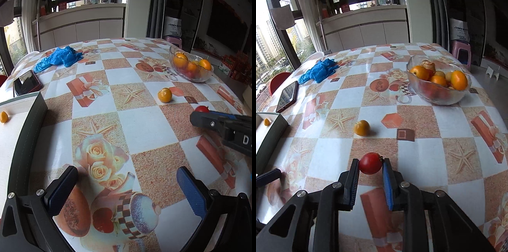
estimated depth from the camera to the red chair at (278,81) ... 27 inches
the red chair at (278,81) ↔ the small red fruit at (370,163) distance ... 44 inches
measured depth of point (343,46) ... 50 inches
